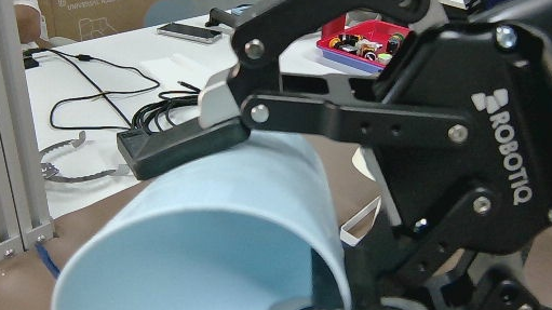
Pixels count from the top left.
How far away along the pointing direction is the cup seen at <209, 257> from the gripper fingertips? -> Roughly 15 mm ahead of the tips.
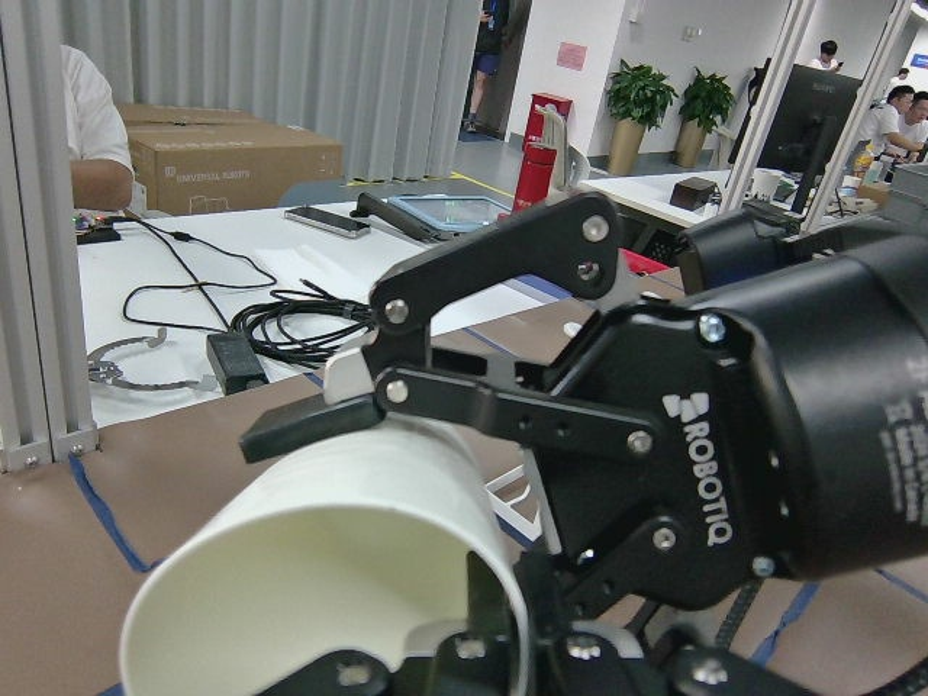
How far away along the pointing direction is the cup seen at <335, 538> from the gripper fingertips? -> Roughly 35 mm ahead of the tips.
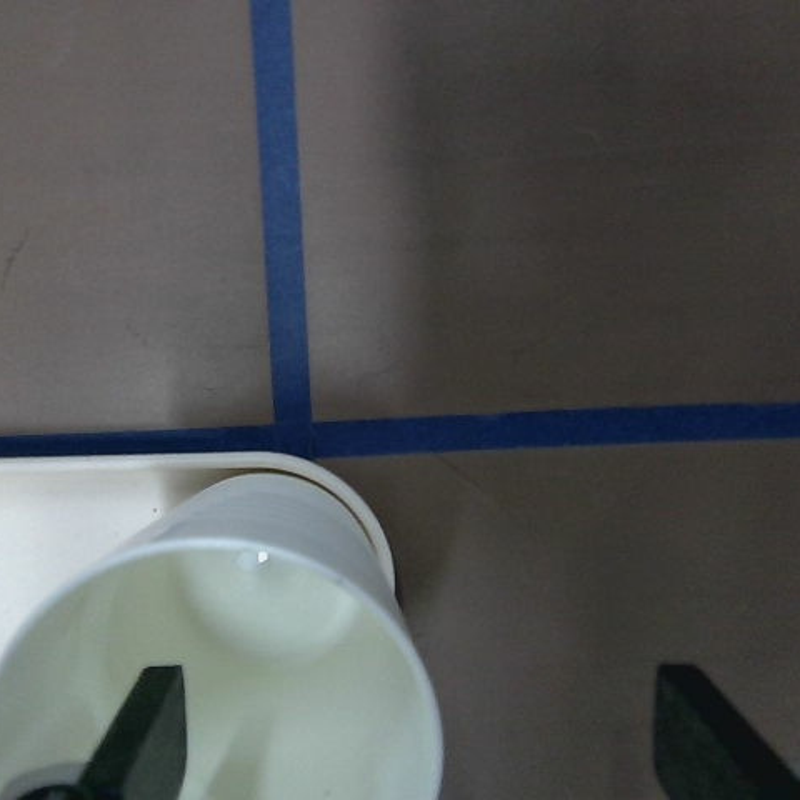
How far away along the pointing direction is the cream IKEA cup seen at <239, 627> from the gripper fingertips? -> Roughly 51 mm ahead of the tips.
